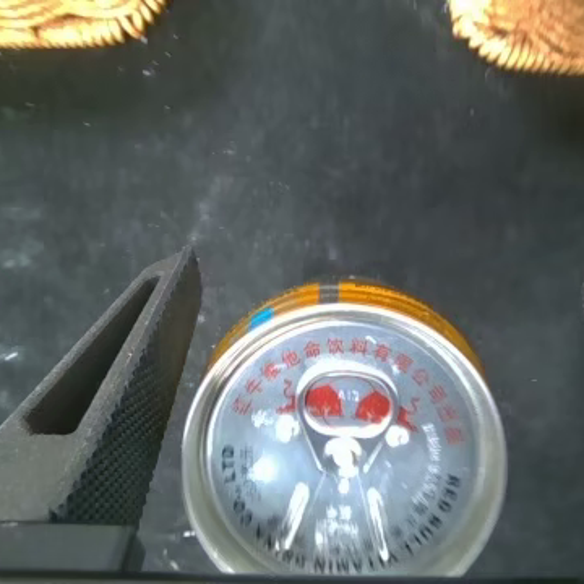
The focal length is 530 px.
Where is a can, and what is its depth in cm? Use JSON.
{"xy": [346, 446], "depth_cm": 9.5}
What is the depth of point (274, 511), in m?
0.10
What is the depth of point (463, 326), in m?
0.18
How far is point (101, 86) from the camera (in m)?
0.18
